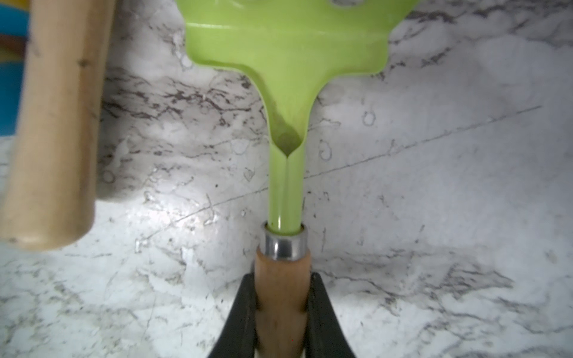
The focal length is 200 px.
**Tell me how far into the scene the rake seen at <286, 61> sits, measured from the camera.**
73 millimetres

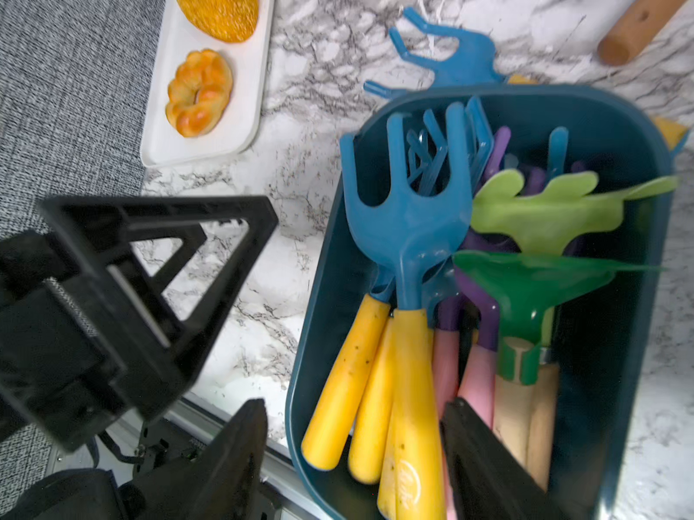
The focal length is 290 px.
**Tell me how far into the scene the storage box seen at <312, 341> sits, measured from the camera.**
196 millimetres

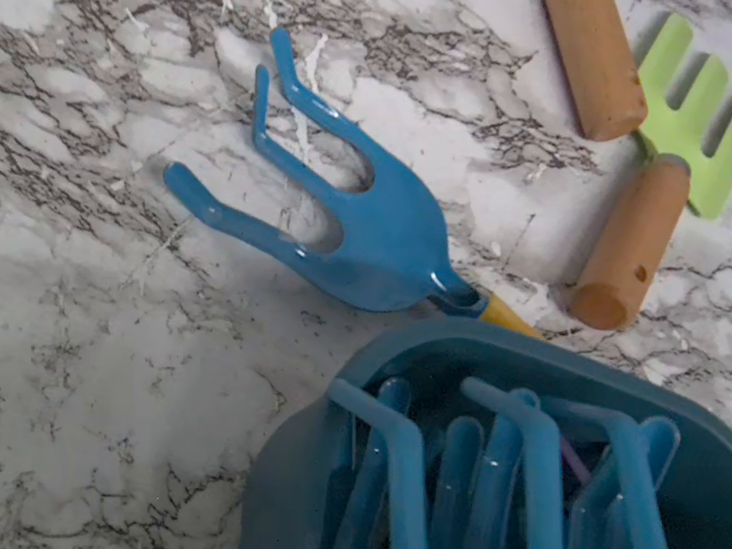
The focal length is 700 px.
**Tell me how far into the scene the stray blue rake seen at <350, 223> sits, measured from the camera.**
256 millimetres

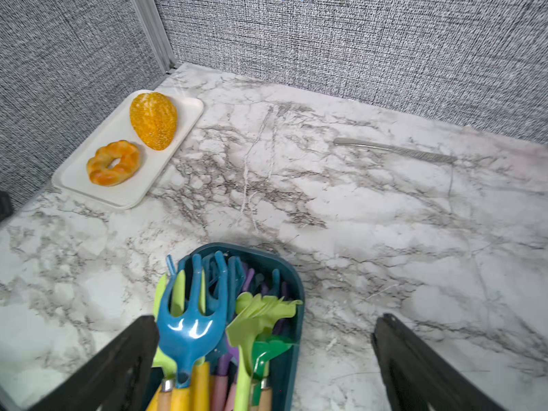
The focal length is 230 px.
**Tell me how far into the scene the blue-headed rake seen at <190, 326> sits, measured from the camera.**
229 millimetres

